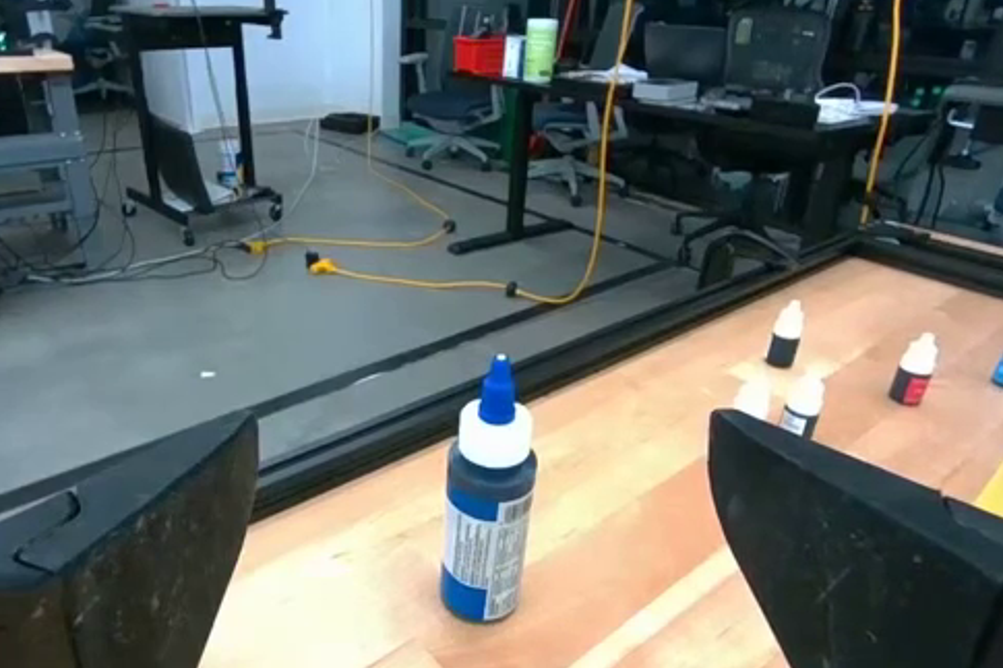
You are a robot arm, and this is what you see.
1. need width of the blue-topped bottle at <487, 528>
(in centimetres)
3.2 centimetres
